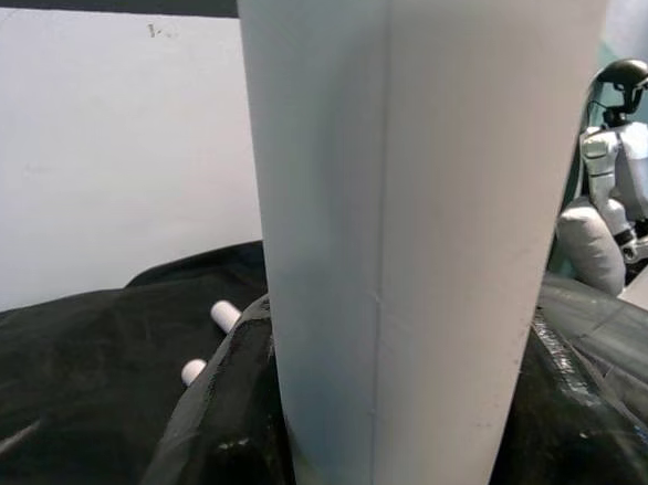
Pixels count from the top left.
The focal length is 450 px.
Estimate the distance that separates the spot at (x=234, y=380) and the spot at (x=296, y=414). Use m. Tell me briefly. Going straight from the spot at (x=234, y=380) to the spot at (x=296, y=414) covers 0.010 m.
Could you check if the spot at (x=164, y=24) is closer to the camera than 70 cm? yes
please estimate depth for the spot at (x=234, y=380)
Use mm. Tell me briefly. Looking through the camera, the spot at (x=234, y=380) is about 63 mm away.
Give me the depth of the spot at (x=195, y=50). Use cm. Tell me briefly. The camera is separated from the spot at (x=195, y=50) by 56.1 cm.
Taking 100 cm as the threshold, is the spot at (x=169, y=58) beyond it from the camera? no
